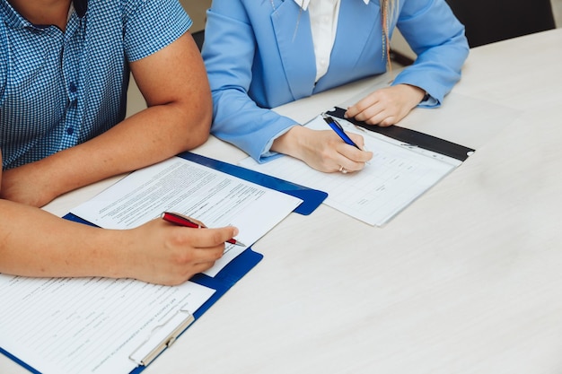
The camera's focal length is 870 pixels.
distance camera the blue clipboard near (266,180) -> 1.331 m
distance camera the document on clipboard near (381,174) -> 1.321 m
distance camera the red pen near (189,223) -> 1.141 m
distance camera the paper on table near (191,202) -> 1.279 m
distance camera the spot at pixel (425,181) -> 1.292 m
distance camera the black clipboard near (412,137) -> 1.411 m
